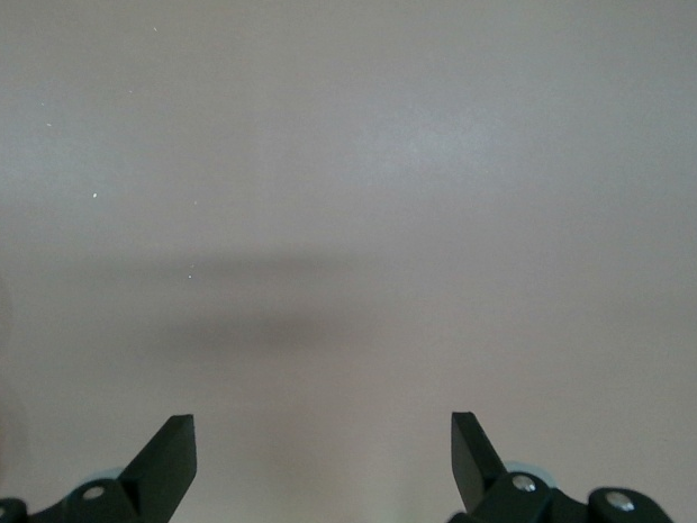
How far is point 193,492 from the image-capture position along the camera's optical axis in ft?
2.050

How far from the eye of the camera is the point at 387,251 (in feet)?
1.845

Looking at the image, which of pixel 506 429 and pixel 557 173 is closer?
pixel 557 173

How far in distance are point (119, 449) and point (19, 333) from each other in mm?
211

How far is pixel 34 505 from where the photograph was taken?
634 millimetres

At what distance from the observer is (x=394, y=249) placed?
56.2 cm

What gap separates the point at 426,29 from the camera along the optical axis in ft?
1.695

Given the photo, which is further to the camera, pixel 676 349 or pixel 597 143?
pixel 676 349

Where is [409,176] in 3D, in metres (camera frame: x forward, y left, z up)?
(0.546, -0.077, 0.107)

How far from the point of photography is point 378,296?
57.2 cm

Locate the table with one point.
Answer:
(350, 195)

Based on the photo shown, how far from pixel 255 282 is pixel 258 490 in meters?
0.307

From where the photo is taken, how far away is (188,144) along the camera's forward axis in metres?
0.547

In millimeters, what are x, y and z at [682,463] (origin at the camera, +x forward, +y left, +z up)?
(601, -470, -284)

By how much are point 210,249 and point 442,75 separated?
36.3cm

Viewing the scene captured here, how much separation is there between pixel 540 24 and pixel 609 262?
308mm

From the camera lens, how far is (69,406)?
1.997ft
